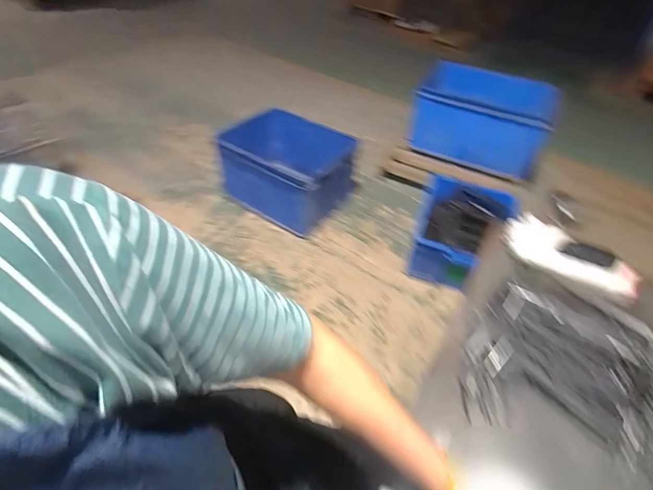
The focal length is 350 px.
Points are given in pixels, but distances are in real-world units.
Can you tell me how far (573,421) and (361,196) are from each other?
1.59 meters

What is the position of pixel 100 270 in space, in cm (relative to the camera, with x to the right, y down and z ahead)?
(-11.6, 1.3, 17.8)

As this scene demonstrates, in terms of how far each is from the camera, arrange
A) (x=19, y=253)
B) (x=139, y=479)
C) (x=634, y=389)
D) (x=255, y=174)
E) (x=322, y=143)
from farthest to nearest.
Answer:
1. (x=322, y=143)
2. (x=255, y=174)
3. (x=634, y=389)
4. (x=139, y=479)
5. (x=19, y=253)

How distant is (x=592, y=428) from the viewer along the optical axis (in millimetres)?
449

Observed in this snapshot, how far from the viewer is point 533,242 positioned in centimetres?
66.9

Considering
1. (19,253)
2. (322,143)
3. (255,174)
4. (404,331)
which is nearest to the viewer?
(19,253)

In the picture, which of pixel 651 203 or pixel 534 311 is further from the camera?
pixel 651 203

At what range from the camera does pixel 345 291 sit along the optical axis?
1533mm

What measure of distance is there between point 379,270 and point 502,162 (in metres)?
1.06

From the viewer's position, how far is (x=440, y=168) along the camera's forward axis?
2.01 metres

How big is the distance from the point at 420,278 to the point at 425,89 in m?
1.09

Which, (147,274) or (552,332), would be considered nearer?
(147,274)

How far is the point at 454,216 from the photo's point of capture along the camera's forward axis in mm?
1656

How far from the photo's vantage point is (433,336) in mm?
1330

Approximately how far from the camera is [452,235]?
64.38 inches

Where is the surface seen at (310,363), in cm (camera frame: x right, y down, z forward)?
(-1.6, 11.5, 33.7)

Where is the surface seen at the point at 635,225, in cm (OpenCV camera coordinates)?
(154.8, -9.8, 173.9)

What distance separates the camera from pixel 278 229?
68.09 inches

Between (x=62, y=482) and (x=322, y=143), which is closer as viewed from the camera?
(x=62, y=482)

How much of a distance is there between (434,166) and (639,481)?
70.79 inches

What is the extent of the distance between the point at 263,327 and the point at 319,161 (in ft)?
5.18

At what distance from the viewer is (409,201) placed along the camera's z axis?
6.405ft

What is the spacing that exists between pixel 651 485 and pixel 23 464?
0.60m
